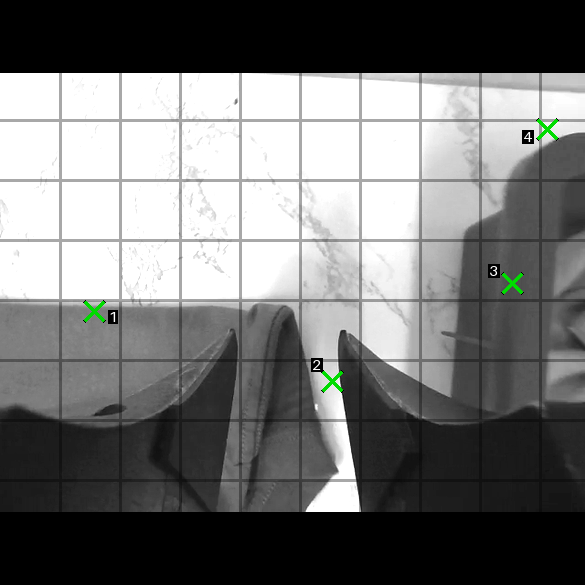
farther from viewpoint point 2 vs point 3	point 2
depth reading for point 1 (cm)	18.8
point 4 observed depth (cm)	19.6
